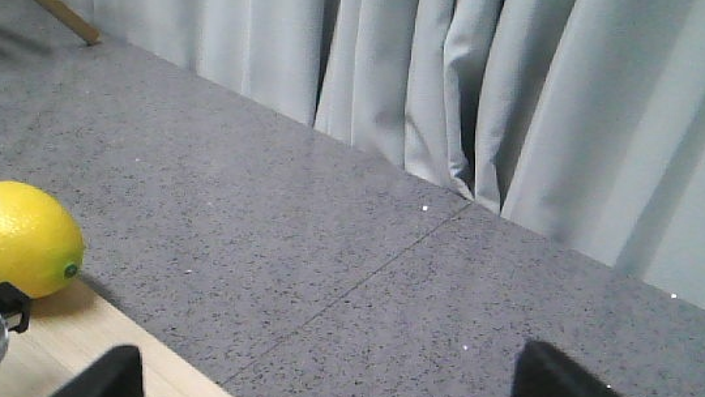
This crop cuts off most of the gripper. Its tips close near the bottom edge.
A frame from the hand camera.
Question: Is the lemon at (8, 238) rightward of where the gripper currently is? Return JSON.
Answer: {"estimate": false}

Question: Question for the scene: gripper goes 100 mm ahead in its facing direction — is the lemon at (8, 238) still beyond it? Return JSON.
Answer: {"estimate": true}

